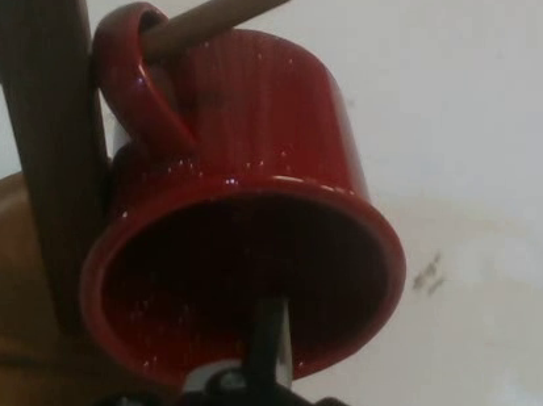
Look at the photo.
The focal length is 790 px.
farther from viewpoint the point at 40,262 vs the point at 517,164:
the point at 517,164
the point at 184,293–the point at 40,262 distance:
0.077 m
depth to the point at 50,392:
0.306 m
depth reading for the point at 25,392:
0.306 m
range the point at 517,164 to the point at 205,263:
0.197 m
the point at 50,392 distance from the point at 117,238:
0.107 m
